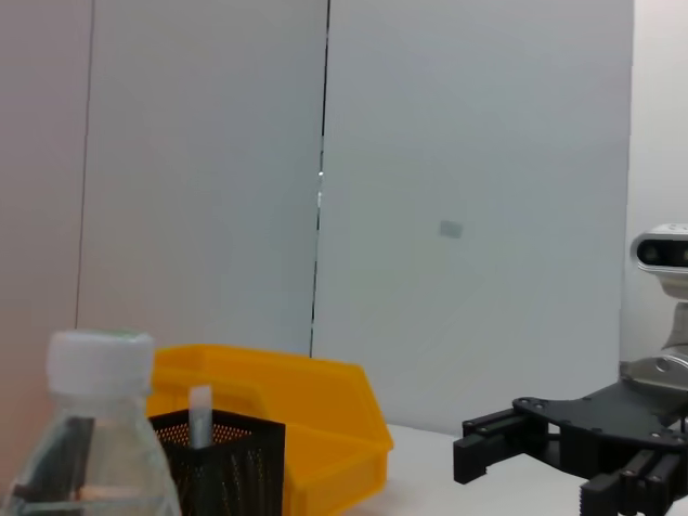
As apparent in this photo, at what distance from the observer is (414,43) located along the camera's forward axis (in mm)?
879

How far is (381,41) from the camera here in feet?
2.945

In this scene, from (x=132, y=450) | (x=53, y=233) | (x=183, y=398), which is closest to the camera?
(x=132, y=450)

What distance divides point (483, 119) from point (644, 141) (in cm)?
166.0

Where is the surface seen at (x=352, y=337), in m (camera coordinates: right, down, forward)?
(0.012, 0.110, 0.906)

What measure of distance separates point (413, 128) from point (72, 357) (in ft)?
2.382

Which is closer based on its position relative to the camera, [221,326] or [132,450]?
[132,450]

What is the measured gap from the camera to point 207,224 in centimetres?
73.7

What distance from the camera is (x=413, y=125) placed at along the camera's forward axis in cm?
87.8

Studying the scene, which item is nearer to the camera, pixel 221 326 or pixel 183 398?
pixel 183 398

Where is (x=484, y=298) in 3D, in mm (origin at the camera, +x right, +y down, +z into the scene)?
(178, 51, 836)

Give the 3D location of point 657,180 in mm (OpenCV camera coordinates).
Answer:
(1048, -260, 2247)

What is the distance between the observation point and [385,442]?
53.9 cm

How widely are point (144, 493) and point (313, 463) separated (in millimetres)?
370

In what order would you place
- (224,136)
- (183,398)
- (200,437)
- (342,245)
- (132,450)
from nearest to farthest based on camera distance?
1. (132,450)
2. (200,437)
3. (183,398)
4. (224,136)
5. (342,245)

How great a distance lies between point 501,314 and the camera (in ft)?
2.717

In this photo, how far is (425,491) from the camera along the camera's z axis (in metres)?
0.616

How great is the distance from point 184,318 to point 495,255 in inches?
15.27

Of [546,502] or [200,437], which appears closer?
[200,437]

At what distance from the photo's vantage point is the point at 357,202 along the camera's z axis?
0.908 m

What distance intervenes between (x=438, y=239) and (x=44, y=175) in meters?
0.484

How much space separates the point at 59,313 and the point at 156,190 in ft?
0.530

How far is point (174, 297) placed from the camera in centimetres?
69.6
